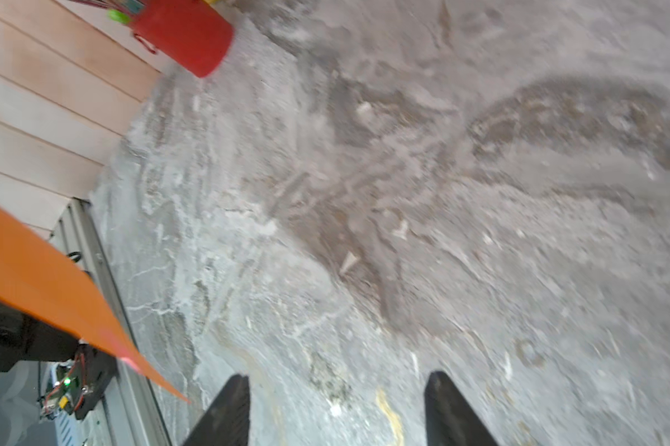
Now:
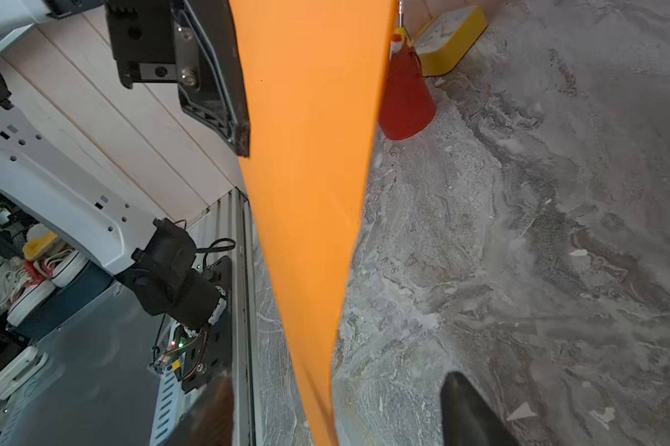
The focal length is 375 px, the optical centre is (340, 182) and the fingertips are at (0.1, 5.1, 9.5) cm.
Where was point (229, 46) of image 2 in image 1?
out of view
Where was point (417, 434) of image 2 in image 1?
[280, 328]
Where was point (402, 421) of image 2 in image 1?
[267, 325]
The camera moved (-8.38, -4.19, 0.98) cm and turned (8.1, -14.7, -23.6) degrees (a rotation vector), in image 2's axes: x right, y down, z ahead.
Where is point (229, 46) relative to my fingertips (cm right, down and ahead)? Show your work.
Match in image 1: out of view, so can't triangulate
Depth ≈ 14.0 cm
Right of the camera ≈ -4.1 cm
Down from the camera ≈ -4.7 cm
From the fingertips = (right, down, depth) - fingertips = (-4.1, -4.7, 14.0) - (0.1, 5.1, 9.5) = (-4.2, -9.8, 4.5) cm
Between the fingers? no
